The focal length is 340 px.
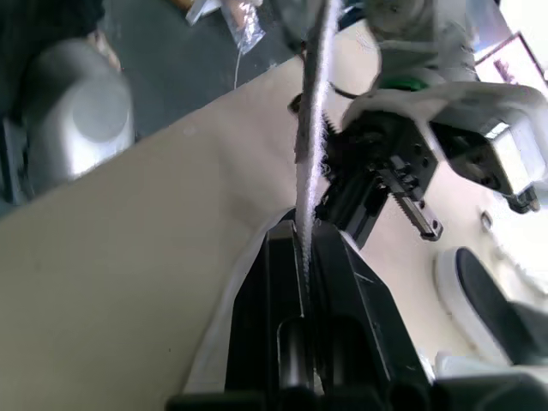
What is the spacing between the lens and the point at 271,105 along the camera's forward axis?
0.221m

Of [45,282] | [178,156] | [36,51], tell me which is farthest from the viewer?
[36,51]

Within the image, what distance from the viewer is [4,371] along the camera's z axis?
9.5cm

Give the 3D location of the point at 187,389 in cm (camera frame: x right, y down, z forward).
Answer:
(-3.3, 7.0, 12.5)

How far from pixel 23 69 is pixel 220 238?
0.934 ft

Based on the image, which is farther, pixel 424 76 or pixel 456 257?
pixel 456 257

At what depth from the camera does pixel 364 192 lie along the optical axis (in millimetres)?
177

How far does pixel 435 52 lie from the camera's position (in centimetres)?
19.6

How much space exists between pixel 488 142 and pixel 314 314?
104 millimetres

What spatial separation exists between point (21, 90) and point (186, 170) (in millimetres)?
259

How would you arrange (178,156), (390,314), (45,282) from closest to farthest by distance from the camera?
(390,314) → (45,282) → (178,156)

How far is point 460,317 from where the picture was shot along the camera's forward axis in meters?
0.291

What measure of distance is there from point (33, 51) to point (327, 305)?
1.199 feet

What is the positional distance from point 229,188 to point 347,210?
63 mm

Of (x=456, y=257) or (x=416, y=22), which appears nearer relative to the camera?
(x=416, y=22)

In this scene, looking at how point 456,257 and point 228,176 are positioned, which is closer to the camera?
point 228,176

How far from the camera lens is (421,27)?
197mm

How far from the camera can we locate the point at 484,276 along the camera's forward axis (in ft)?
1.091

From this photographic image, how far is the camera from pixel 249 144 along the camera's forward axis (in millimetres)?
195

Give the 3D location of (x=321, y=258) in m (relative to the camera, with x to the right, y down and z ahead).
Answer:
(0.010, 0.011, 0.070)

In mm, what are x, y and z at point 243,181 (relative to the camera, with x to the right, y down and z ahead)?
(-16, -13, 183)

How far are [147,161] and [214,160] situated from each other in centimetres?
3.7

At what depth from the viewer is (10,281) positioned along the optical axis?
0.103m
